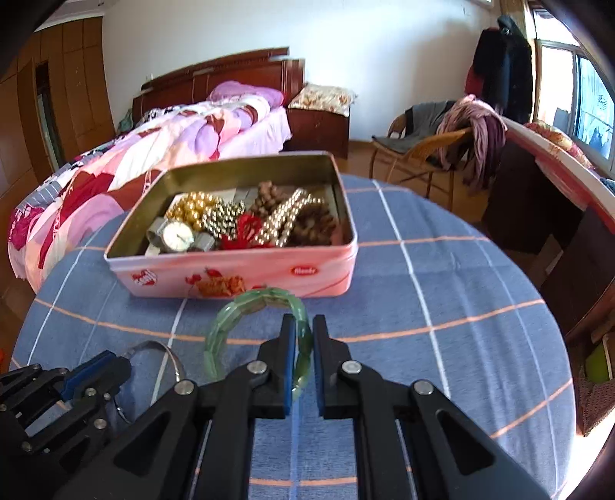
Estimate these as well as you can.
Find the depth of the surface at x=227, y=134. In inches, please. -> 38.1 inches
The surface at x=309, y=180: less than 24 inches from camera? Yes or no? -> Yes
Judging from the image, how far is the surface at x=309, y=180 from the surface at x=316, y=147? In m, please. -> 1.899 metres
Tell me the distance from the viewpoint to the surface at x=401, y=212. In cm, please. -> 23.3 centimetres
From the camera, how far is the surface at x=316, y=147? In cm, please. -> 191.8 centimetres
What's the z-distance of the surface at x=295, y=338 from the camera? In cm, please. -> 10.0 centimetres
